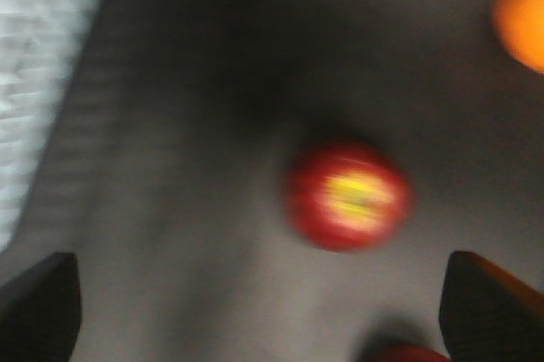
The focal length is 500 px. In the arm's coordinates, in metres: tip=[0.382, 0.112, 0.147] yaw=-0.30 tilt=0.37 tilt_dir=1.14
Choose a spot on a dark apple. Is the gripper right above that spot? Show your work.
Dark apple: at (348, 196)
Spot straight below the gripper: (243, 203)
Offset right in the image ≈ 0.063 m
Offset up in the image ≈ 0.011 m
Image right, in the arm's axes = (cos(yaw), sin(yaw)) = (cos(-0.30), sin(-0.30)) = (0.955, -0.296)
Image up, in the arm's axes = (-sin(yaw), cos(yaw)) = (0.296, 0.955)
Move = offset right × image right + offset up × image up = 0.063 × (0.955, -0.296) + 0.011 × (0.296, 0.955) = (0.063, -0.008) m
New position = tip + move = (0.382, 0.112) + (0.063, -0.008) = (0.445, 0.104) m
Distance to move = √(0.063² + (-0.008)²) = 0.064 m
Lined up (within 0.02 m)? 0.064 ≥ 0.02, so no
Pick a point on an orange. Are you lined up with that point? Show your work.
Orange: at (538, 7)
Spot straight below the gripper: (243, 203)
Offset right in the image ≈ 0.198 m
Offset up in the image ≈ 0.139 m
Image right, in the arm's axes = (cos(yaw), sin(yaw)) = (cos(-0.30), sin(-0.30)) = (0.955, -0.296)
Image up, in the arm's axes = (-sin(yaw), cos(yaw)) = (0.296, 0.955)
Move = offset right × image right + offset up × image up = 0.198 × (0.955, -0.296) + 0.139 × (0.296, 0.955) = (0.230, 0.074) m
New position = tip + move = (0.382, 0.112) + (0.230, 0.074) = (0.612, 0.186) m
Distance to move = √(0.230² + 0.074²) = 0.242 m
Lined up (within 0.02 m)? 0.242 ≥ 0.02, so no
